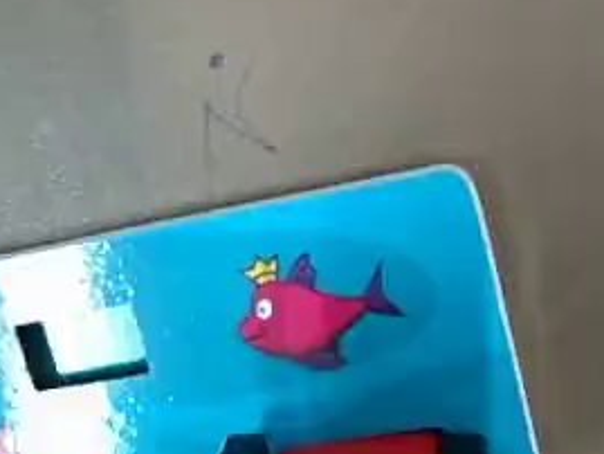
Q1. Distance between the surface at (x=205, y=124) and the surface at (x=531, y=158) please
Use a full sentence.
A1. The distance separating the surface at (x=205, y=124) and the surface at (x=531, y=158) is roughly 2.3 in.

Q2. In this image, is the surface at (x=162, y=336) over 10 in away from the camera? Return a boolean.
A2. false

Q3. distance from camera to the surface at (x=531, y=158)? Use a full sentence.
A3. The estimated depth of the surface at (x=531, y=158) from the camera is 5.8 in.

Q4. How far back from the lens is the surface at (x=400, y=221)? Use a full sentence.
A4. In camera coordinates, the surface at (x=400, y=221) has a depth of 6.0 in.

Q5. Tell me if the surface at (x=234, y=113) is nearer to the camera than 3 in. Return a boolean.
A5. false

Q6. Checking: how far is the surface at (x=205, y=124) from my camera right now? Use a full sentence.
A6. The image puts the surface at (x=205, y=124) at a depth of 6.3 in.

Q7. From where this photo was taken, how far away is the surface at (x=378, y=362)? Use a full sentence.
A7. The surface at (x=378, y=362) sits 6.2 in from the camera.

